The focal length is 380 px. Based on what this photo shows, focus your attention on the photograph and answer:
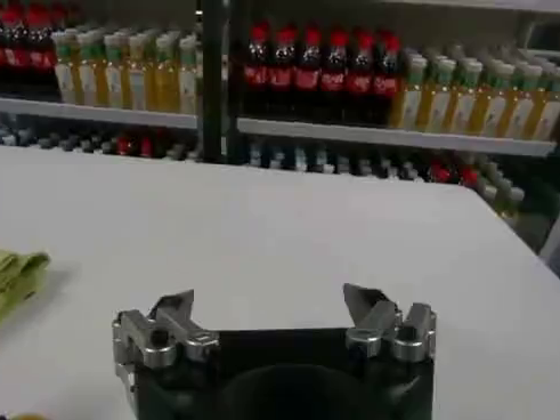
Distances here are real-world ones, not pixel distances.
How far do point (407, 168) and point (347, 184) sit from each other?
710 millimetres

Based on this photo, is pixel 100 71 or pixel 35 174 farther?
pixel 100 71

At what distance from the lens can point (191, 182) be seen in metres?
0.547

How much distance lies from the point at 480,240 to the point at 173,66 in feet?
2.974

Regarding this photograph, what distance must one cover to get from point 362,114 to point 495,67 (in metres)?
0.355

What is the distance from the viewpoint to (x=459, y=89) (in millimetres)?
1034

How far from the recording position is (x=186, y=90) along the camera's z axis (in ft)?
3.481

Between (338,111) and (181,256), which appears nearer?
(181,256)

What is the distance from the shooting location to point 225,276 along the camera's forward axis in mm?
369

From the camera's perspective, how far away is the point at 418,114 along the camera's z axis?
1.073m

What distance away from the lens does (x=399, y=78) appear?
1.041 meters

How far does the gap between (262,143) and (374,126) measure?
399mm

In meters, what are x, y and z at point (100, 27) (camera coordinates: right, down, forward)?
(-0.546, -0.553, 1.128)

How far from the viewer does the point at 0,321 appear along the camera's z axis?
0.958 ft

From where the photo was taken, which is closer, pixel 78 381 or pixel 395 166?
pixel 78 381

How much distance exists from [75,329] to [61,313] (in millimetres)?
25

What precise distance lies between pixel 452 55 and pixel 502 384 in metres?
1.041

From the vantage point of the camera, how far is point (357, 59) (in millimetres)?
1017

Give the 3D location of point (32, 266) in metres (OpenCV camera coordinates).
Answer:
(-0.226, 0.051, 0.331)

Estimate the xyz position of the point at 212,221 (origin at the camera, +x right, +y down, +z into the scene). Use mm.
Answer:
(-82, 15, 457)

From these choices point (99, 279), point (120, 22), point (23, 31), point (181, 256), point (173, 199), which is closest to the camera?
point (99, 279)

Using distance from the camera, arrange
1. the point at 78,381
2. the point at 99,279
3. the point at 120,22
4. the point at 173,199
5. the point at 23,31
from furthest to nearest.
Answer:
the point at 120,22 → the point at 23,31 → the point at 173,199 → the point at 99,279 → the point at 78,381

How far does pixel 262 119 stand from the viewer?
1061 millimetres
